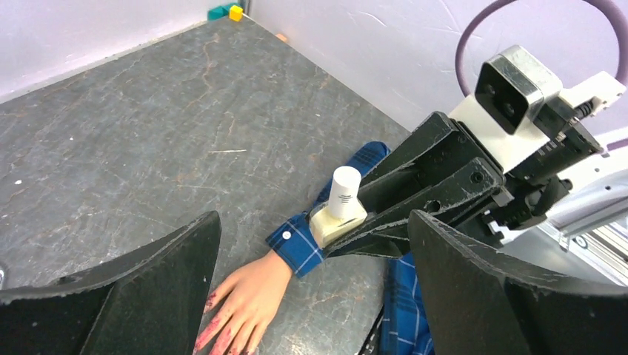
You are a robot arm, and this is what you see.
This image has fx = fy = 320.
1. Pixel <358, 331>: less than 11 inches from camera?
no
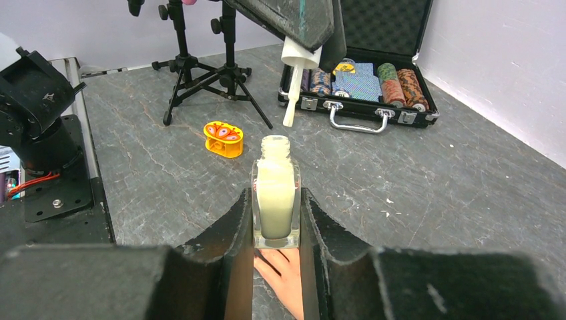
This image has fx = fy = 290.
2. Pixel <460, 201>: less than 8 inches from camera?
no
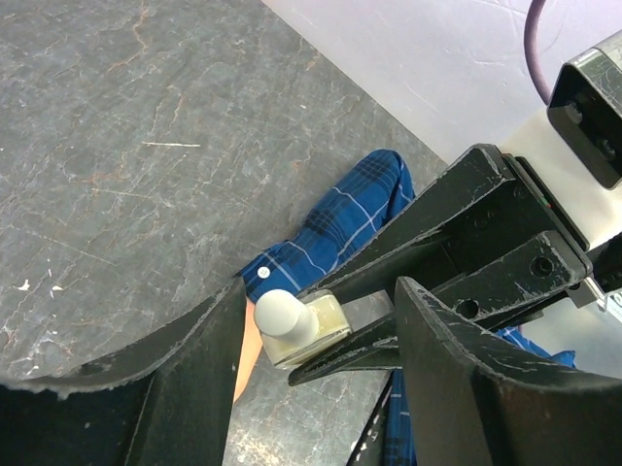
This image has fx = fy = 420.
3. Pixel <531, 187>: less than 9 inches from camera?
yes
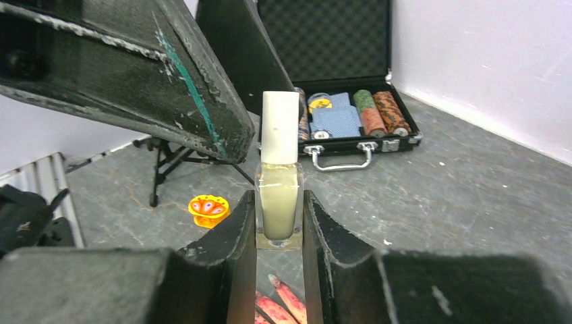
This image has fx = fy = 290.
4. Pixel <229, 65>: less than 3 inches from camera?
no
